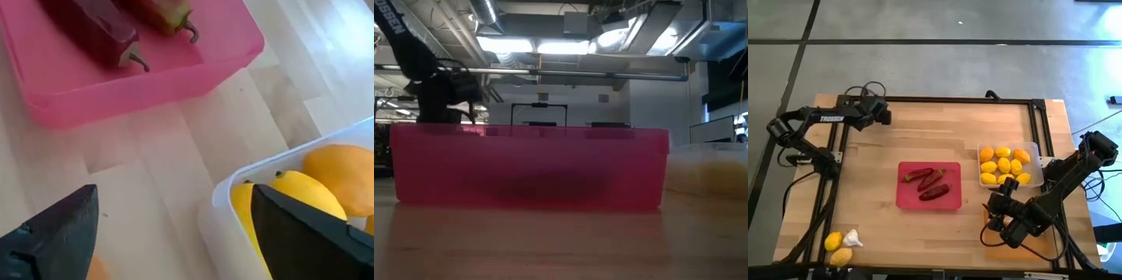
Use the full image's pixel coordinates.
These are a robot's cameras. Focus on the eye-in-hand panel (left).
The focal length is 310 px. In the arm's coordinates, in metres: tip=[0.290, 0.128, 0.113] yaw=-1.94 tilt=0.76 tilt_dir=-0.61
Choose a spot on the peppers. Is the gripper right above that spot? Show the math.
Peppers: pixel (86, 17)
Going straight down, the gripper lands at: (126, 237)
Offset right in the picture ≈ -0.043 m
Offset up in the picture ≈ 0.166 m
Picture right, in the arm's axes = (cos(yaw), sin(yaw)) = (cos(-1.94), sin(-1.94)) = (-0.361, -0.933)
Picture up, in the arm's axes = (-sin(yaw), cos(yaw)) = (0.933, -0.361)
Move = offset right * picture right + offset up * picture up = -0.043 * (-0.361, -0.933) + 0.166 * (0.933, -0.361) = (0.170, -0.020) m
New position = tip + move = (0.290, 0.128) + (0.170, -0.020) = (0.460, 0.108) m
Length of the move = sqrt(0.170^2 + (-0.020)^2) = 0.171 m
Lined up (within 0.02 m)? 0.171 >= 0.02, so no
